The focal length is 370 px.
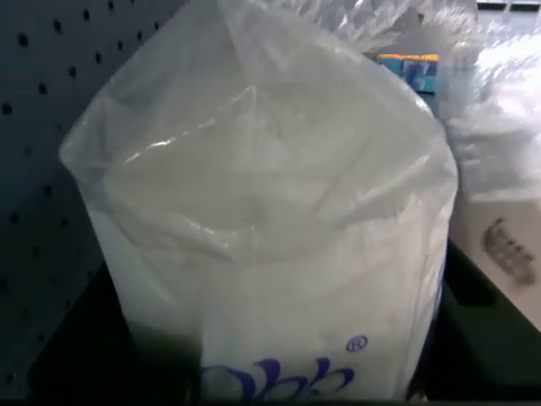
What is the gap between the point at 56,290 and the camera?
236 millimetres

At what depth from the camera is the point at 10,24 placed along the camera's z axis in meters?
0.181

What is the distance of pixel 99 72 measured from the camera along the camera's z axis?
0.247 metres

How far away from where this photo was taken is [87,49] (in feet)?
0.768

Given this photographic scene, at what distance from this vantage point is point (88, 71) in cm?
23.8

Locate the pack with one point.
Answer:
[275,248]

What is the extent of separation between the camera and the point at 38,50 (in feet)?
0.651

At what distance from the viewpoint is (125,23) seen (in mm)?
268

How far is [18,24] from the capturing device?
185 mm
